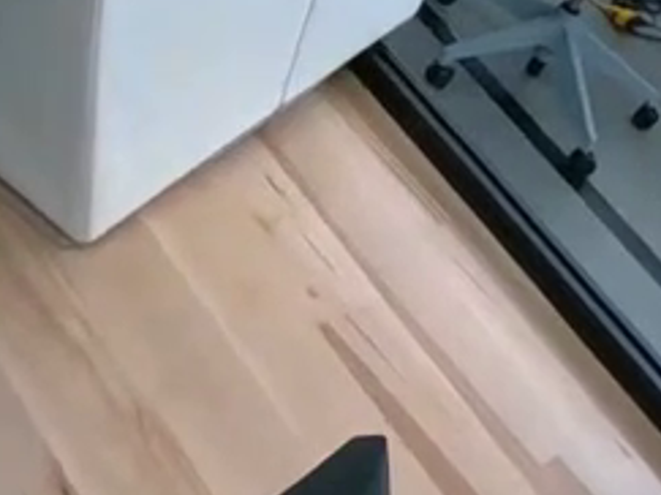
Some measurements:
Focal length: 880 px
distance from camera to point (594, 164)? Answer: 2148 millimetres
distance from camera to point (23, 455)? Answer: 346 millimetres
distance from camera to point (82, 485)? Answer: 346 millimetres
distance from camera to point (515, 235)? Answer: 510 millimetres
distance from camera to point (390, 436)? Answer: 402 millimetres
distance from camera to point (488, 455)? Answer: 411 millimetres
